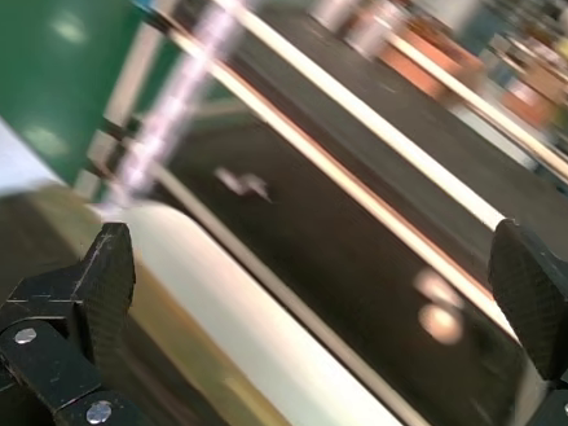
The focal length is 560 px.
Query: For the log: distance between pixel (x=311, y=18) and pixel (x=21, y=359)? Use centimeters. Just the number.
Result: 146.3
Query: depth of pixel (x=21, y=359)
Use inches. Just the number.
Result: 3.9
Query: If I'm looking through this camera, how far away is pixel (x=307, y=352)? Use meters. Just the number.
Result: 0.531
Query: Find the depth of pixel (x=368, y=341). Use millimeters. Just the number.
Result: 1222
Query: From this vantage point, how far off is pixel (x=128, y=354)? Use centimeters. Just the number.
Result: 37.6
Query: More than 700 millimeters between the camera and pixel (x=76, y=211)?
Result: No
